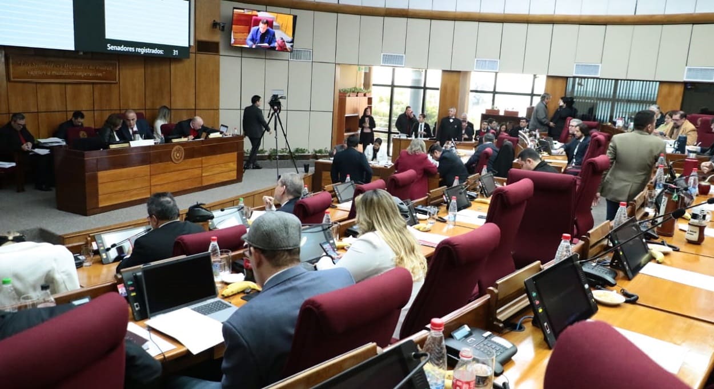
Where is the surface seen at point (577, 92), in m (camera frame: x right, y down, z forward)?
(5.12, -2.36, 13.15)

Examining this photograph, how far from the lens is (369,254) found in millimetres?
3195

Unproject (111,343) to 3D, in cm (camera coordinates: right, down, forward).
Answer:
(-78, 47, 181)

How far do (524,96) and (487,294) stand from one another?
12.3 metres

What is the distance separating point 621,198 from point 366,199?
3743 mm

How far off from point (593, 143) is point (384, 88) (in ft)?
28.7

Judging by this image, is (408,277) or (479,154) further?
(479,154)

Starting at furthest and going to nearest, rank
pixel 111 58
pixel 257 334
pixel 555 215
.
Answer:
pixel 111 58
pixel 555 215
pixel 257 334

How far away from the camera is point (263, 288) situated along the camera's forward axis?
2.44m

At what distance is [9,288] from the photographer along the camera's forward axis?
306 cm

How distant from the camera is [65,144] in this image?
29.6ft

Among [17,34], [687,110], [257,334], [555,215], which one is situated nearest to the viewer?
[257,334]

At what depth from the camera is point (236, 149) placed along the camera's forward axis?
10.4 m

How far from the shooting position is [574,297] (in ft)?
9.30

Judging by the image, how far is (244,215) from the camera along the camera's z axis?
512cm

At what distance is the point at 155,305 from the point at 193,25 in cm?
939

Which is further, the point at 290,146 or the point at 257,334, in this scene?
the point at 290,146

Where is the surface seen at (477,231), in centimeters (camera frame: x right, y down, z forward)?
(64, 20, 303)

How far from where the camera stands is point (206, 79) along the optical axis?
11656 mm

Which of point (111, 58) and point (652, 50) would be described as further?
point (652, 50)

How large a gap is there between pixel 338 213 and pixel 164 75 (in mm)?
6873

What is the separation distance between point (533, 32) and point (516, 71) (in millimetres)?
936

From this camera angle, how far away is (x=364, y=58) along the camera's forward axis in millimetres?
13617
